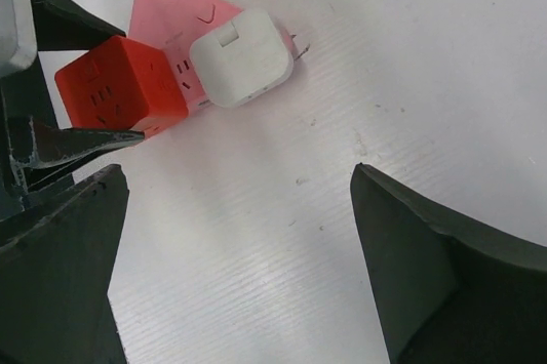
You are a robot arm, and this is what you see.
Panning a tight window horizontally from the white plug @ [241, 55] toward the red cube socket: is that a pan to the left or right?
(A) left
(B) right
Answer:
A
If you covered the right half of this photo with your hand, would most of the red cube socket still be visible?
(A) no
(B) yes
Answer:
B
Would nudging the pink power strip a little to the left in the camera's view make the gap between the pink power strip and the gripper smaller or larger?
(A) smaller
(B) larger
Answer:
B
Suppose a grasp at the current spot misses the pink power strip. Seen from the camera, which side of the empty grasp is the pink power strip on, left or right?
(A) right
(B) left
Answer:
B
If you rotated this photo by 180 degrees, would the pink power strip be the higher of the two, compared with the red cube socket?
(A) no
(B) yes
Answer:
A
